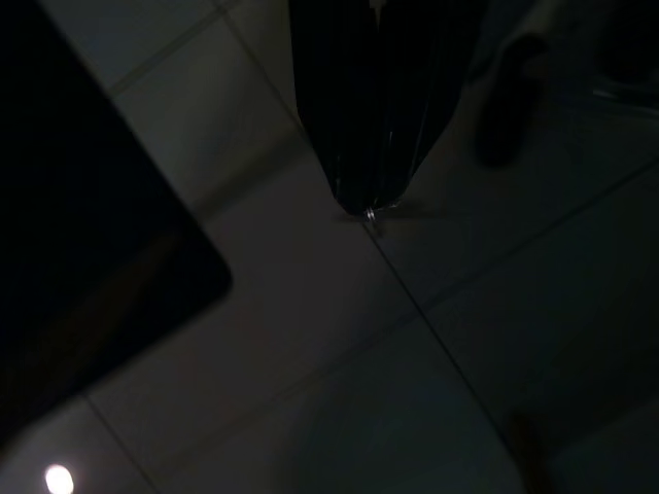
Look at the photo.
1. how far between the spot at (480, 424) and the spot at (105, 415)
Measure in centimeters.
72.1
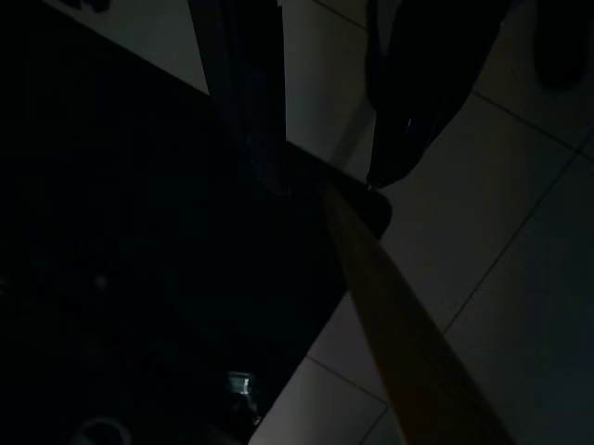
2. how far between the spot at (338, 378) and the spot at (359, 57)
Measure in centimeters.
64.2
